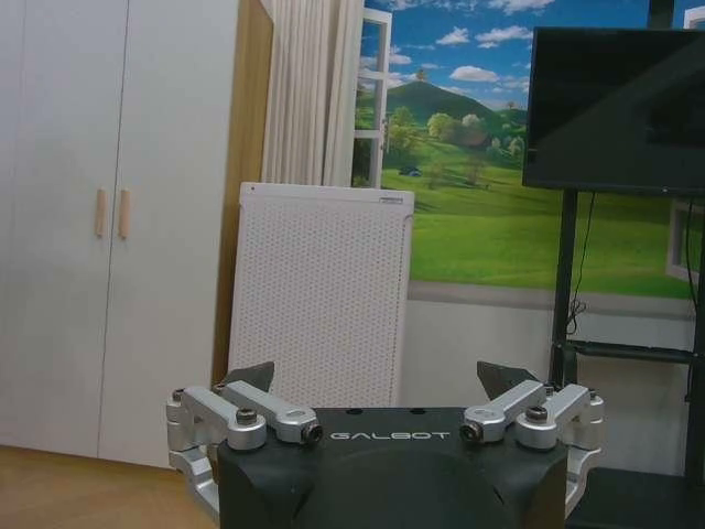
Tell me how far into the scene the spot at (x=66, y=164) sits, measured from the camera. [feet] Answer: 4.9 ft
Am I right that the spot at (x=149, y=285) is closer to the camera than the spot at (x=514, y=277), or not? Answer: Yes
Next, the distance between the spot at (x=154, y=202) and the appliance at (x=321, y=292). [feet] Answer: 2.1 ft
Report the depth value at the appliance at (x=321, y=292). [feet] Answer: 4.4 ft
